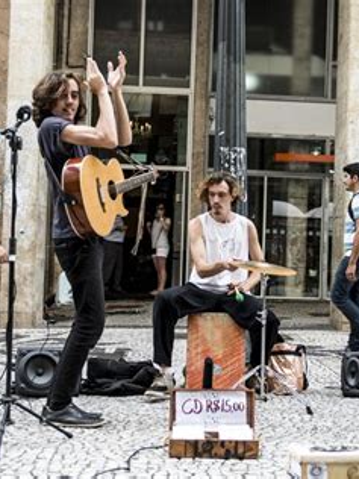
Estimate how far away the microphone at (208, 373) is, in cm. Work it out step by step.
Edges: (209, 356), (206, 389)
True size across the line of sight ≈ 21.4 cm
Apparent size = √((209 - 206)² + (389 - 356)²) = 33 px
Focal length ≈ 900 px
Depth = focal length · true size / apparent size = 900 · 21.4 / 33 = 583.6 cm
